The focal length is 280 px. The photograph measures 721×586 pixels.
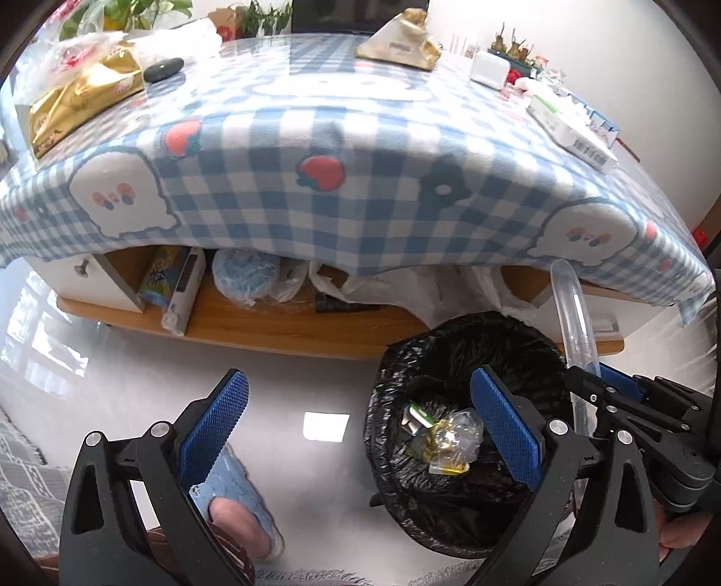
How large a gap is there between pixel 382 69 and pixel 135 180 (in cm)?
21.8

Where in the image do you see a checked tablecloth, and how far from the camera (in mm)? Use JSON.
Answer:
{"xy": [361, 180], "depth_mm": 126}

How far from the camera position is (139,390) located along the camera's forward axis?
43.0 centimetres

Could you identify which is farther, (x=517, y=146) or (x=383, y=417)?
(x=383, y=417)

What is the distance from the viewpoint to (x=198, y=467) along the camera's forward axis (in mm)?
62

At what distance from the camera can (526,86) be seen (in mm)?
250

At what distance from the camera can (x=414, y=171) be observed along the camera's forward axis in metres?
0.12

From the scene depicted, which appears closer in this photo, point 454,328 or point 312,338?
point 454,328

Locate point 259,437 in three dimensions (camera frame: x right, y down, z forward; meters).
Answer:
(-0.176, 0.251, 0.427)

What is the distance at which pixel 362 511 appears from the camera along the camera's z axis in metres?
0.37

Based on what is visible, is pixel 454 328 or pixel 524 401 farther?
pixel 454 328

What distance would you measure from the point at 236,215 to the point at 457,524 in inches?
15.19

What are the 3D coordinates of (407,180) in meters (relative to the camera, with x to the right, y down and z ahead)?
(0.024, -0.057, 0.127)

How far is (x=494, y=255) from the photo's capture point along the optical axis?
0.573ft

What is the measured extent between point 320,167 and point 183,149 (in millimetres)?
74

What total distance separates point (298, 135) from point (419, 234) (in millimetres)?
87

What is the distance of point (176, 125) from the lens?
0.10 metres

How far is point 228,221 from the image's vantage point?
5.94 inches
